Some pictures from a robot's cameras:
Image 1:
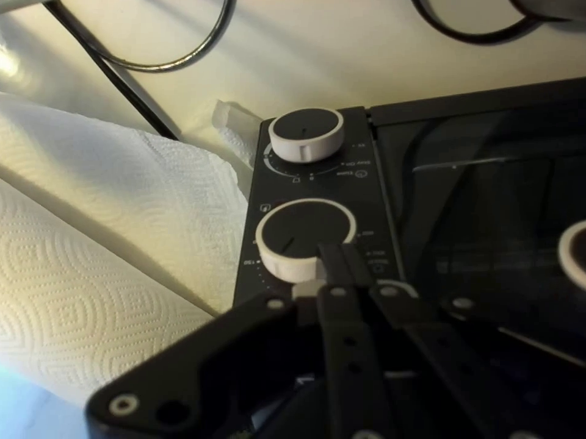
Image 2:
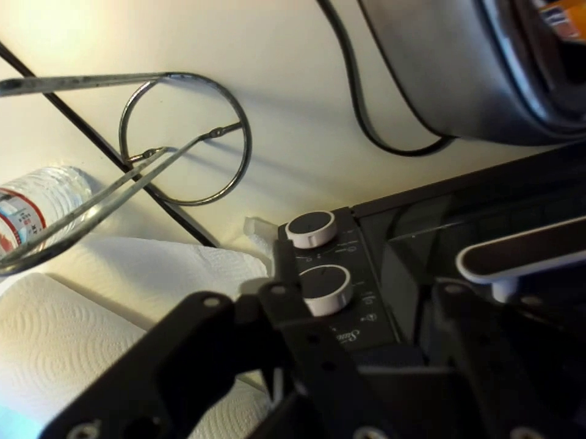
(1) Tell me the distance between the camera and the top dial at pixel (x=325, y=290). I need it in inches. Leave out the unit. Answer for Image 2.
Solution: 11.2
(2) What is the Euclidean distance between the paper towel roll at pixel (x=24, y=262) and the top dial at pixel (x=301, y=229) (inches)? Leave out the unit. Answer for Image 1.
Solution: 9.2
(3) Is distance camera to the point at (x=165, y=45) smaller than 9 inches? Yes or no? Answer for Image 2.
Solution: No
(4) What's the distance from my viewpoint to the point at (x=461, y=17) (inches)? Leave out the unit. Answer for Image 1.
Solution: 10.9
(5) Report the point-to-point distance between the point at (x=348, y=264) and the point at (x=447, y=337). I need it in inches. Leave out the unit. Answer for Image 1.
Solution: 2.0
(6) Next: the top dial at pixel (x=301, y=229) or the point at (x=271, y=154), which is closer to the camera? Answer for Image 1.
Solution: top dial at pixel (x=301, y=229)
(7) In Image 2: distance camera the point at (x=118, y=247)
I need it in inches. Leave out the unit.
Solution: 16.6
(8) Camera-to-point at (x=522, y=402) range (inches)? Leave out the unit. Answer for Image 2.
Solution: 3.2
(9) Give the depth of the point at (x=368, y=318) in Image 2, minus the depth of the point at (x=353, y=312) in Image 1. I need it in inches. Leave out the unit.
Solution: 6.4
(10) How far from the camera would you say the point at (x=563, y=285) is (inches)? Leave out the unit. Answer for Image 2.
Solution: 9.9
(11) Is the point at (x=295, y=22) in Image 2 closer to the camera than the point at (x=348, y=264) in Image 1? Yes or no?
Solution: No
